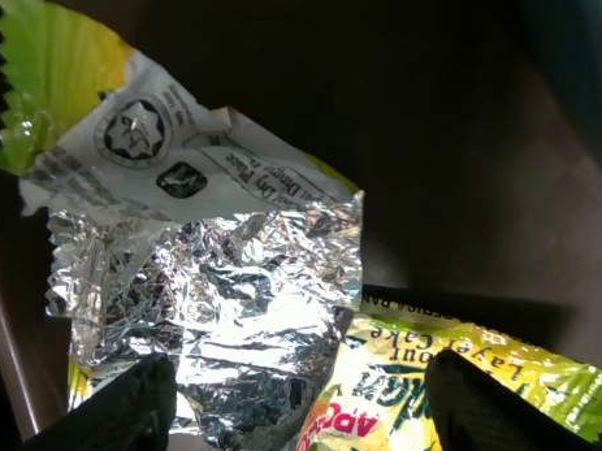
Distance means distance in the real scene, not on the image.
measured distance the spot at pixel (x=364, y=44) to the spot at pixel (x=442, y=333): 2.7 inches
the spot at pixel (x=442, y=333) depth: 4.0 inches
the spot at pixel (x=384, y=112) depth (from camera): 3.7 inches
